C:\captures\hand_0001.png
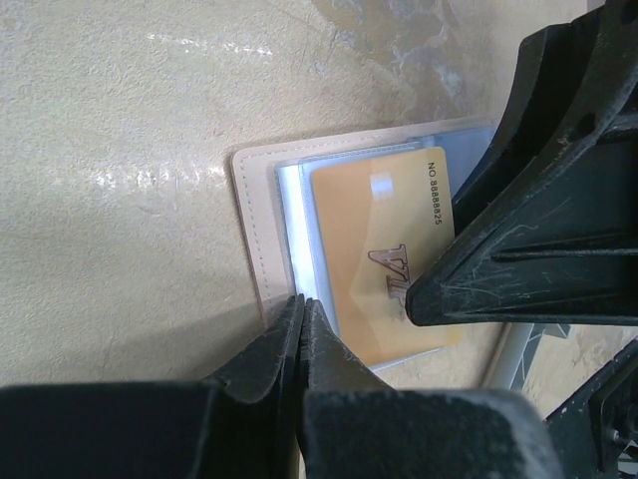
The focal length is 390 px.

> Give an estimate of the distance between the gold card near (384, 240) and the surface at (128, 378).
10.0 cm
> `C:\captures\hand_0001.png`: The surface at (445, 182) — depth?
14.8 cm
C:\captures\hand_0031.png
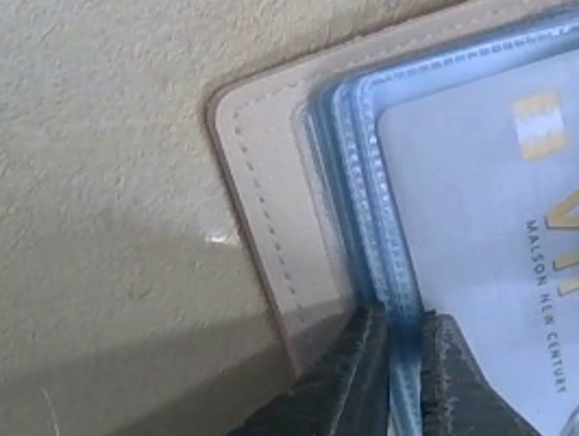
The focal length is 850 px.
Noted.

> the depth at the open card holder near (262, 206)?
14.1 cm
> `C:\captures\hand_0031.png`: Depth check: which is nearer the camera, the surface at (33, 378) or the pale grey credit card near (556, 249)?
the surface at (33, 378)
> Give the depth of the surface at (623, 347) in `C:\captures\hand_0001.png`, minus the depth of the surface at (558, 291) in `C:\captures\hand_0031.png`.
23.9 cm
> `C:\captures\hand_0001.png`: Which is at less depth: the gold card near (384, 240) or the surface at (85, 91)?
the surface at (85, 91)
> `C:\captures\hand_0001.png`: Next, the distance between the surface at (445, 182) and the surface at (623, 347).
37.6 cm
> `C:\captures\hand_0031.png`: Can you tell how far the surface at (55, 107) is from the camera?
12.2 cm
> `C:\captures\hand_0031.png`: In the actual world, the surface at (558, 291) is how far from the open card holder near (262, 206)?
5.6 cm
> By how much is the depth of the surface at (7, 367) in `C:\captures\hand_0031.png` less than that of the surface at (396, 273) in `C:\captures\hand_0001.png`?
2.9 cm
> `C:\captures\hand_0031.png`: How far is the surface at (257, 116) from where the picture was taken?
13.6 cm
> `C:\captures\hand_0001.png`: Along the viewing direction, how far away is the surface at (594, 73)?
11.5 cm
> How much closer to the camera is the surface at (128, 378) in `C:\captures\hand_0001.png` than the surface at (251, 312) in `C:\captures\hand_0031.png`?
2.5 cm
